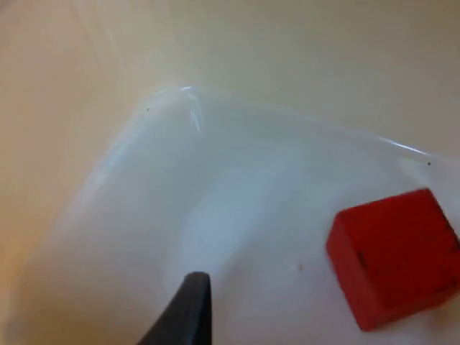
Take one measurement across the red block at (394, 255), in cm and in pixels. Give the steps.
True size ≈ 6.5 cm
Opposite edges: (337, 278), (454, 233)
Size in pixels = sqrt((454 - 337)^2 + (278 - 233)^2) = 125 px
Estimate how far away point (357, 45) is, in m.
0.241
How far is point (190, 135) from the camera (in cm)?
31.1
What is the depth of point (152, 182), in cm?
29.2
